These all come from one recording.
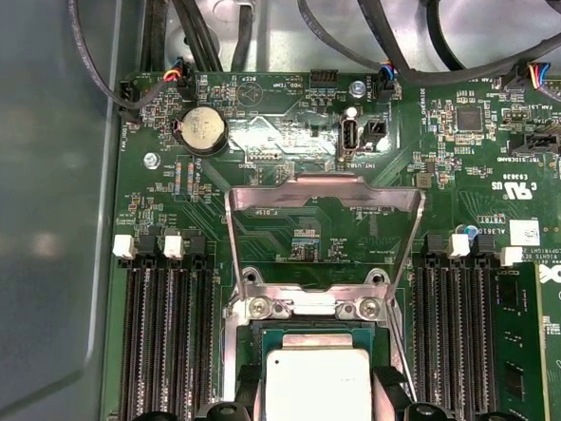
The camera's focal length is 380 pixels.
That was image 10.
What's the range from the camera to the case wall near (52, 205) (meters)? 0.133
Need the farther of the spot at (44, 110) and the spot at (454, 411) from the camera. spot at (454, 411)
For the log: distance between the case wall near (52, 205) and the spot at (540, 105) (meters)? 0.211
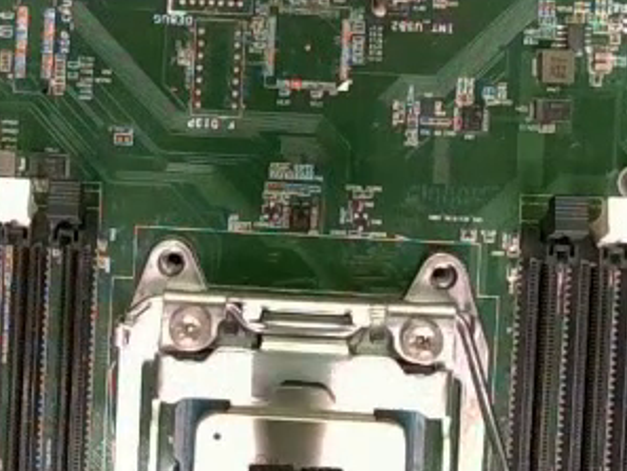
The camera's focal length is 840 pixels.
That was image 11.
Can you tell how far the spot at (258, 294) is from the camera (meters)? 0.172
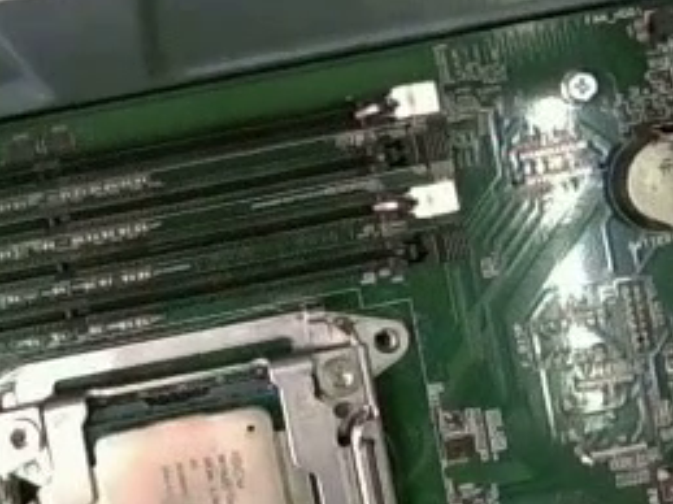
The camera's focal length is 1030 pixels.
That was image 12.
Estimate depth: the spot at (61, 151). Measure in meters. 0.218
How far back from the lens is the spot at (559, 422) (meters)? 0.239
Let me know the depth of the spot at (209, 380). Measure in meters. 0.224
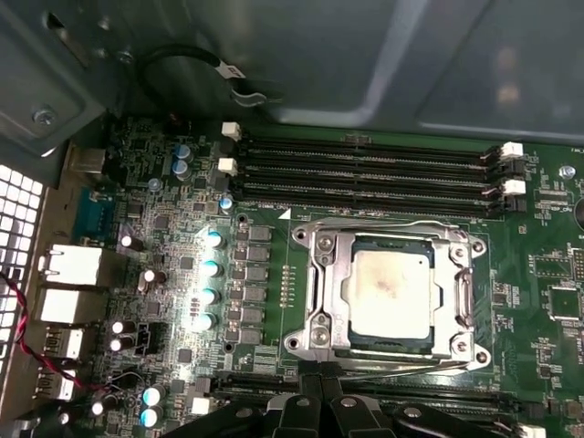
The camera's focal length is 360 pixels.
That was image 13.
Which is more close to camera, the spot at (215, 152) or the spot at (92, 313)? spot at (92, 313)
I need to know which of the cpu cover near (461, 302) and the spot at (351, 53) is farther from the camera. cpu cover near (461, 302)
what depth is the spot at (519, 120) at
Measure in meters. 0.188
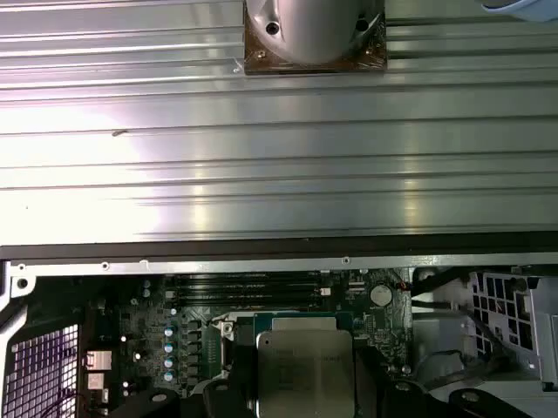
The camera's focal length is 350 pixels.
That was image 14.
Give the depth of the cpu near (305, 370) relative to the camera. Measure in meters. 0.149
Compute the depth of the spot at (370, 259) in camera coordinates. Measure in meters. 0.192
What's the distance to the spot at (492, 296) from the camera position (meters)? 0.305
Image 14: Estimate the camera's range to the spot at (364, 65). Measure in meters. 0.378
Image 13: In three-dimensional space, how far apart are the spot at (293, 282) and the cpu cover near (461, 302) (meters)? 0.085
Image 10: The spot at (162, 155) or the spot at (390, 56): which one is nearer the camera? spot at (390, 56)
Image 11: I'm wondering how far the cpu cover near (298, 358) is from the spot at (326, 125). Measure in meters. 0.047
